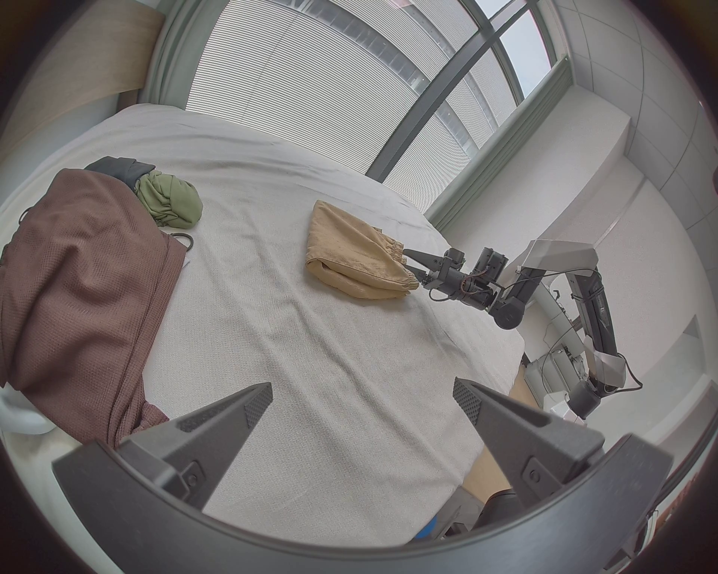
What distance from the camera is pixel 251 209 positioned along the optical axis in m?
0.337

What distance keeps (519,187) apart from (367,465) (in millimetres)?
2378

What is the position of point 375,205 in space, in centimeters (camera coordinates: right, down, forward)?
(7.0, -36.3, 81.7)

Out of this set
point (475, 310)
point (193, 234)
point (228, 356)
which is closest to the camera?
point (228, 356)

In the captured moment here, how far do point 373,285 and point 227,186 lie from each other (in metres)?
0.376

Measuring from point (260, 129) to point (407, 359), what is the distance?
1350mm

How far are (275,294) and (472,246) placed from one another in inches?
83.00

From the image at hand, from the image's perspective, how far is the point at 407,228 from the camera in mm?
852

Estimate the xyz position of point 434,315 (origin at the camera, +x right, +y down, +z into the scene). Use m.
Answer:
(0.191, 0.072, 0.470)

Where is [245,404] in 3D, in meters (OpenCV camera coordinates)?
(-0.047, 0.048, 0.065)

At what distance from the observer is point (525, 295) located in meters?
0.309

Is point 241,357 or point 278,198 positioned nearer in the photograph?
point 241,357

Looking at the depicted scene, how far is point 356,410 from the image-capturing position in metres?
0.212

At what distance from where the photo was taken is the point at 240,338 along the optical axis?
193 mm

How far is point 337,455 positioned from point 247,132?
3.683 ft

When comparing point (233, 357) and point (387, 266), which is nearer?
point (233, 357)

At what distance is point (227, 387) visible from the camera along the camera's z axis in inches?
6.01

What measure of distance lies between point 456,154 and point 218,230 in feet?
6.344

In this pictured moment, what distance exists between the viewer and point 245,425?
0.063 meters

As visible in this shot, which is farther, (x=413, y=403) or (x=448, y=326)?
(x=448, y=326)

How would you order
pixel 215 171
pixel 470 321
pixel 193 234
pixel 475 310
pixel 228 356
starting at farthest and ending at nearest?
pixel 475 310
pixel 470 321
pixel 215 171
pixel 193 234
pixel 228 356

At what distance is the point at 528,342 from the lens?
1.920 meters

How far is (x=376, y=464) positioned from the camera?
17.3 cm
